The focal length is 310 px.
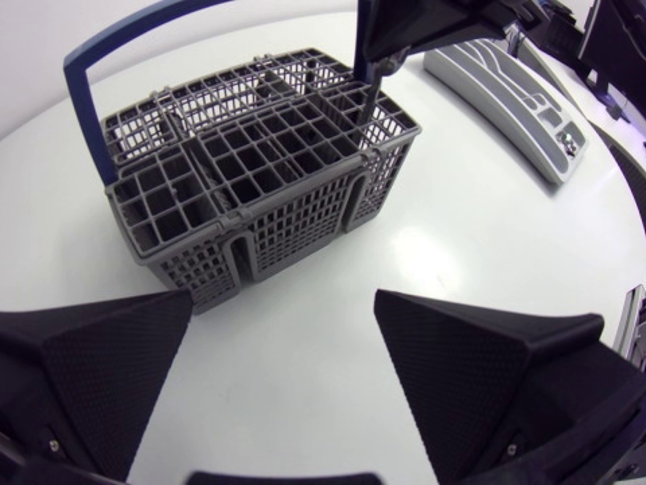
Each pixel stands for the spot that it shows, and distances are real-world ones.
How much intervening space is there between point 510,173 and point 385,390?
35.6 cm

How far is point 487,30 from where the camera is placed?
109 millimetres

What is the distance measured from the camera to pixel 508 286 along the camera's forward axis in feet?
0.979

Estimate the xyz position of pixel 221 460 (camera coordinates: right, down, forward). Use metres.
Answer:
(-0.073, 0.176, 0.188)

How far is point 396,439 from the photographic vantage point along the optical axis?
0.704 feet

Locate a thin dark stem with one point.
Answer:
[372, 101]

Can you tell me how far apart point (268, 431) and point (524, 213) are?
398mm

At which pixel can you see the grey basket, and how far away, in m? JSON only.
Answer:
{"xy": [256, 202], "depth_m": 0.163}

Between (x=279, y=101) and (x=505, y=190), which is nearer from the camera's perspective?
(x=279, y=101)

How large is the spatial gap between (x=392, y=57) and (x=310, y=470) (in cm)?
29.3

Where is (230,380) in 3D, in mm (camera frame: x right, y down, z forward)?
(-71, 114, 222)

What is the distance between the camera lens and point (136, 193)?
16.2 cm

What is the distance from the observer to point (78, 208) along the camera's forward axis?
27.0 centimetres

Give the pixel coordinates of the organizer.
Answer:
[512, 88]

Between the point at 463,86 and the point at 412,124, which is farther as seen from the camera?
the point at 463,86

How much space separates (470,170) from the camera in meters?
0.376

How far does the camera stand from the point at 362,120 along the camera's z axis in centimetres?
21.0

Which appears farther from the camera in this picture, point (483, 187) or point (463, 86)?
point (463, 86)

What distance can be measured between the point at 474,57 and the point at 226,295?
65.0 cm

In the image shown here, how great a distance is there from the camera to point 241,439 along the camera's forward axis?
0.200 meters
